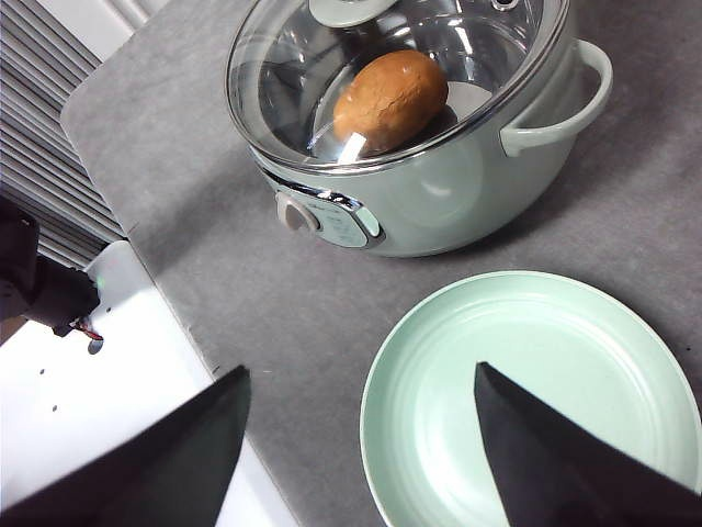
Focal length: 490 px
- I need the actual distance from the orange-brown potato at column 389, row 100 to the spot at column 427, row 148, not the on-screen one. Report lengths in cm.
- Close to 9.5 cm.
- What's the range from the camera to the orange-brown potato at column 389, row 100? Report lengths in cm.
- The camera is 35.8 cm from the orange-brown potato at column 389, row 100.
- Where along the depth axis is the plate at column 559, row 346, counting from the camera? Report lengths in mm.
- 332 mm, roughly.
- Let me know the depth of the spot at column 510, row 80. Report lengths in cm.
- It's 27.8 cm away.
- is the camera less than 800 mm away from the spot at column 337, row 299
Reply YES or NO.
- YES.
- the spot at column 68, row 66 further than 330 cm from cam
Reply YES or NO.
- NO.
